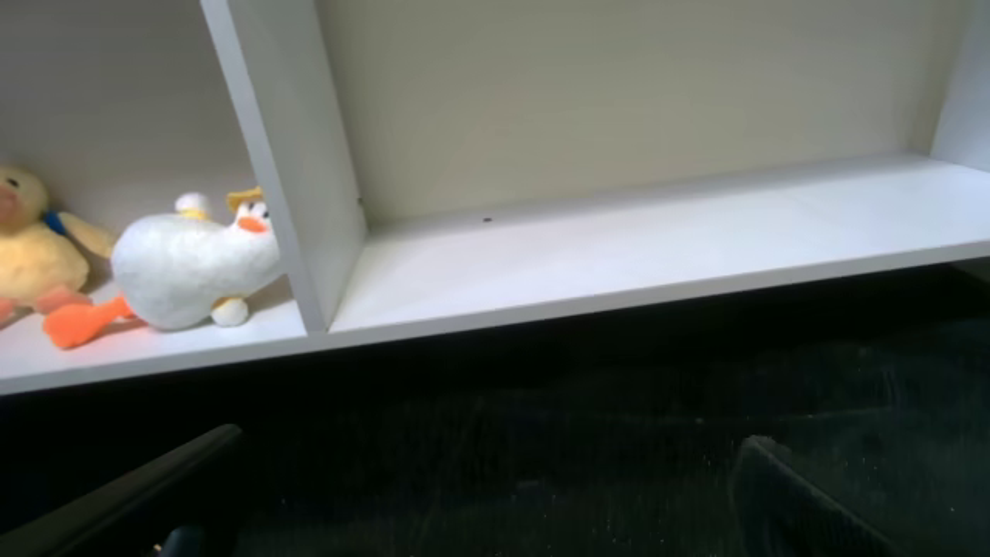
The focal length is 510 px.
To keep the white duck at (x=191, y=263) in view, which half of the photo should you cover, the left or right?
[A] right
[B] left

[A]

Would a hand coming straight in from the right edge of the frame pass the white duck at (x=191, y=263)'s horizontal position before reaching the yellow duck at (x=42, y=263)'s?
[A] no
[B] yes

[B]

